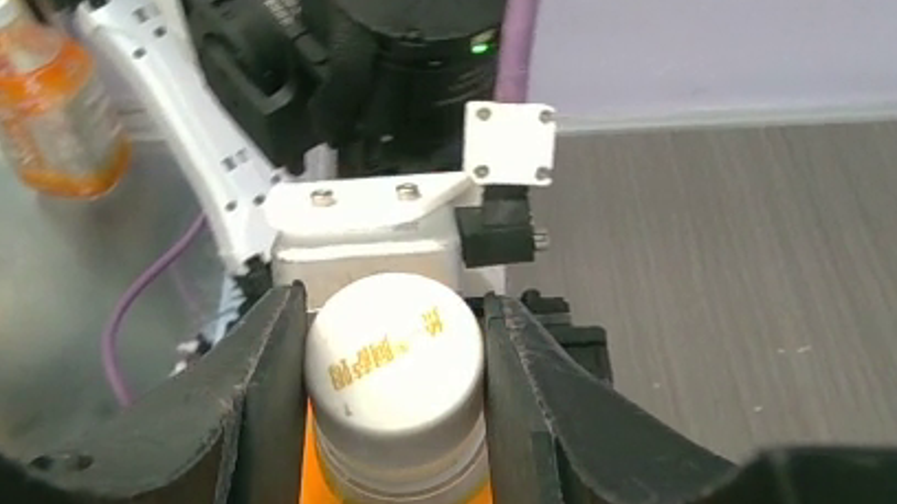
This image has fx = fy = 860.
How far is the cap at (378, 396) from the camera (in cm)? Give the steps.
Physical size ≈ 2.6 cm
Endpoints: (311, 398), (480, 394)
Size in the image = sqrt((480 - 311)^2 + (398 - 394)^2) = 169 px
Depth = focal length * physical size / size in the image = 860 * 2.6 / 169 = 13.2 cm
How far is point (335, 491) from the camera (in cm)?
15.4
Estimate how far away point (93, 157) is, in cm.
76.8
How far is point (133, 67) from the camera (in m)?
0.517
